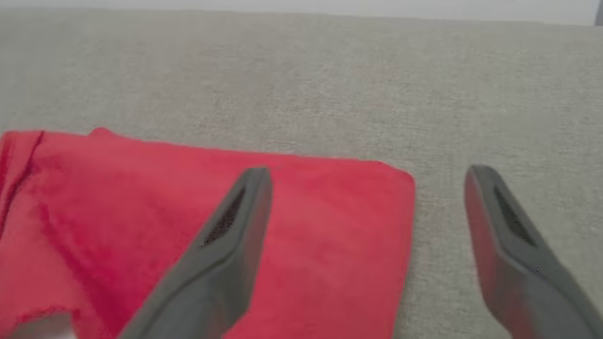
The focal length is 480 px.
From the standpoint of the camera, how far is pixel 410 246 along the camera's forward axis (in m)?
0.222

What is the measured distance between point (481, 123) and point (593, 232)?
9.0 centimetres

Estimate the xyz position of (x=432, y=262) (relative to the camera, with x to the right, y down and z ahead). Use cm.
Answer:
(6.1, 4.3, 22.5)

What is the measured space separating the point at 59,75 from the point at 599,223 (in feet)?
1.268

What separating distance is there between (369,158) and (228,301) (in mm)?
195

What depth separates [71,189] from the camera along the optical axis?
0.232 m

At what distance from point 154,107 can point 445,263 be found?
0.217 metres

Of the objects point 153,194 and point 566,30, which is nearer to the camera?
point 153,194

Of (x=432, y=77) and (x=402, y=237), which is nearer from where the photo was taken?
(x=402, y=237)

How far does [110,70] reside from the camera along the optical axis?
0.380 meters

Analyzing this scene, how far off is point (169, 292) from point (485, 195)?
0.062 metres

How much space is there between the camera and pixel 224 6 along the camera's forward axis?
634 millimetres

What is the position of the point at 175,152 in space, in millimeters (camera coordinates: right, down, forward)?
(-63, -9, 251)

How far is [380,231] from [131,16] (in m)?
0.365

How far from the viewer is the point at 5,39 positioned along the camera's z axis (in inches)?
18.20

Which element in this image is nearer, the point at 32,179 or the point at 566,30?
the point at 32,179

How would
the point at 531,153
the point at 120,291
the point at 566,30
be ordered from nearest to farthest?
the point at 120,291
the point at 531,153
the point at 566,30

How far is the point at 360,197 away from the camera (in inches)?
9.03

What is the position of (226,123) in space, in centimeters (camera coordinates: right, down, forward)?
(-4.7, -3.0, 31.0)

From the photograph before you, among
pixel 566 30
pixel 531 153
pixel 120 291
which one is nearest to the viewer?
pixel 120 291

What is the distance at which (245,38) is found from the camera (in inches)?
15.60

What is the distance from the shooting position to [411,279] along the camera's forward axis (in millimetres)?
220

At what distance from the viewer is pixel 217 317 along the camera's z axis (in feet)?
0.262
